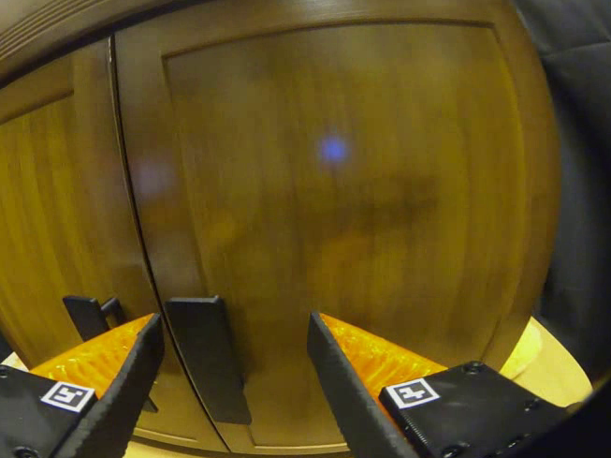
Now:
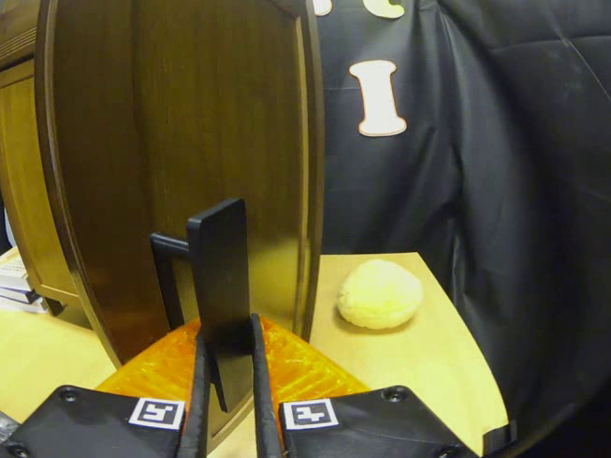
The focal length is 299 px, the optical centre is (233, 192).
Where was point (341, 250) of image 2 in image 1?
hidden
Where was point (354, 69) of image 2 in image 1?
hidden
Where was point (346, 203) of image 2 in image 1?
hidden
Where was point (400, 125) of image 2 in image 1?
hidden
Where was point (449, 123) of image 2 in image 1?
hidden
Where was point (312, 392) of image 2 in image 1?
on the gripper
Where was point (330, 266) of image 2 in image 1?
hidden
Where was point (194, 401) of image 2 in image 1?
on the gripper
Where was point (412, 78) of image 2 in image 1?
hidden
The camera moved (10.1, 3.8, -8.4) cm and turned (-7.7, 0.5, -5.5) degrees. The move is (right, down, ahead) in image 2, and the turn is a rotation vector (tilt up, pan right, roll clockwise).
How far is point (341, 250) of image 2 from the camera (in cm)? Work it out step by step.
Match in image 1: hidden, so can't triangulate
Depth: about 107.3 cm
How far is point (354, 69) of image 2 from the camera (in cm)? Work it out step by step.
Match in image 1: hidden, so can't triangulate
Depth: about 91.2 cm
